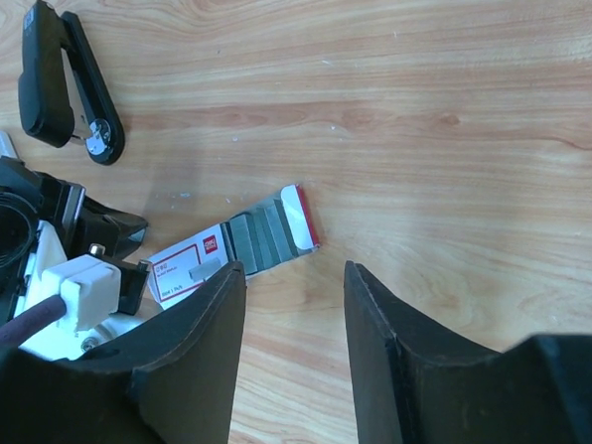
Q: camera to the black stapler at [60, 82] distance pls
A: 30.8 centimeters
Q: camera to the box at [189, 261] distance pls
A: 27.2 centimeters
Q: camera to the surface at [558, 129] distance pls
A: 19.1 centimeters
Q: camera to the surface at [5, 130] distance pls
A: 41.5 centimeters
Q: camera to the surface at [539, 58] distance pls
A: 19.7 centimeters
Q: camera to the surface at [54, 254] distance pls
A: 18.0 centimeters
